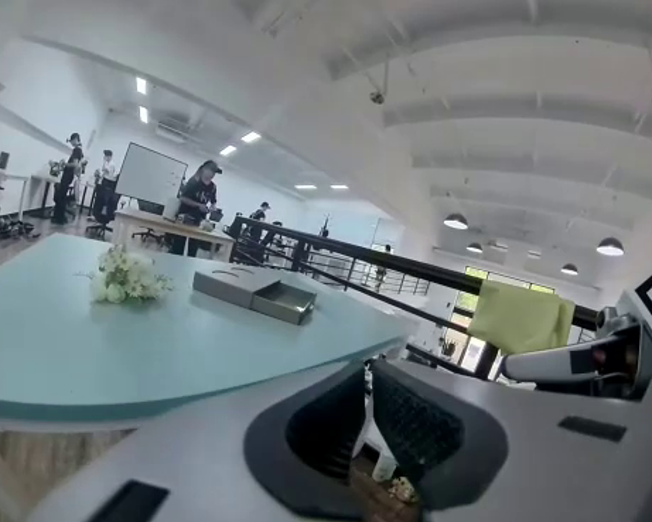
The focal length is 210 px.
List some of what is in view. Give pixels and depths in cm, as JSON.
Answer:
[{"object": "box", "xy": [238, 285], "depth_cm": 56.2}]

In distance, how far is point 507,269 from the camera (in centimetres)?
485.5

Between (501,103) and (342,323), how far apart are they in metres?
3.929

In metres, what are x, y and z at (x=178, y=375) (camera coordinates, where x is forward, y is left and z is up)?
(0.250, 0.204, -0.152)

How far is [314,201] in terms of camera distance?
6.411 metres

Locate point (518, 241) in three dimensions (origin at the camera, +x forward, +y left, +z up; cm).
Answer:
(473.1, -558.7, 58.9)

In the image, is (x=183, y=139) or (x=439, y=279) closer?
(x=439, y=279)

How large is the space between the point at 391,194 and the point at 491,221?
3258 mm

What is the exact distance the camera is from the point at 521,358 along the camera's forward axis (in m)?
0.119

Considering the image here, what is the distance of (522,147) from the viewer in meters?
2.649

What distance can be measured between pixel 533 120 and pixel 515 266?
4.276 m

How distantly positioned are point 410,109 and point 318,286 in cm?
385.8

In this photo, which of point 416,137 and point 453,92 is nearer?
point 453,92

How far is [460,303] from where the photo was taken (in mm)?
5769

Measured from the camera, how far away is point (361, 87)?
9.475ft

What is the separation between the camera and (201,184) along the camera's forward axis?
2480 millimetres

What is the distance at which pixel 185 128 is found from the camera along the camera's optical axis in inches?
212.29

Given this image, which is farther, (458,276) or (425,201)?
(425,201)
